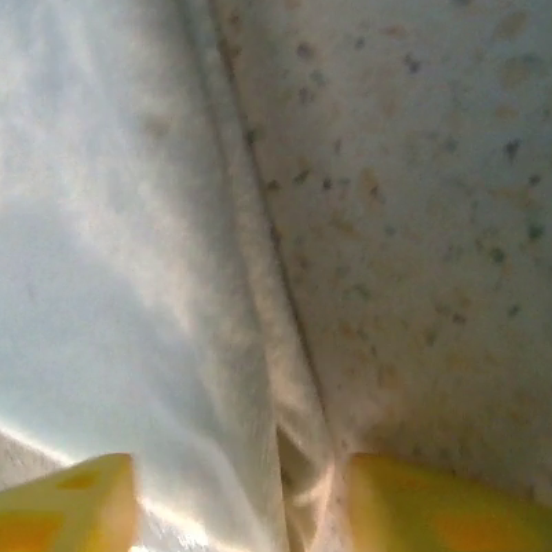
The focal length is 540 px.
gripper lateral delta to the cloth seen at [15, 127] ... Left: 1.9 in.
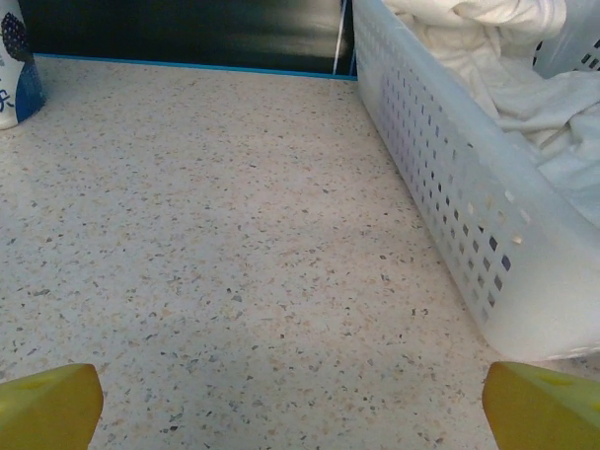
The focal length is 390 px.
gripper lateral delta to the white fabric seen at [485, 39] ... Right: 6.8 in.
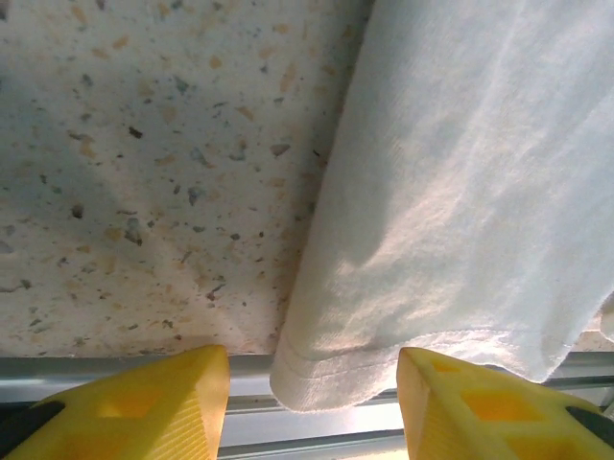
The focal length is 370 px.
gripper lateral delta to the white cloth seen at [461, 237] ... Right: 1.4 in.
